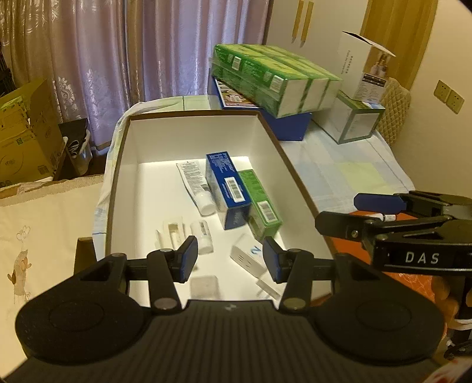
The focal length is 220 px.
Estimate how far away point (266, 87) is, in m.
0.41
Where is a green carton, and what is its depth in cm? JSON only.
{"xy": [260, 200], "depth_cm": 33.4}
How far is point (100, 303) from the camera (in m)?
0.05
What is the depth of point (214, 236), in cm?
34.6
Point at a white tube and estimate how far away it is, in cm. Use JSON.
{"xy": [194, 185], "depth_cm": 39.2}
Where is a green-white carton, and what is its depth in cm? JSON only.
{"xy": [357, 120], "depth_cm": 53.3}
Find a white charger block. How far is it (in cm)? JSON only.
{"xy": [246, 258], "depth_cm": 29.0}
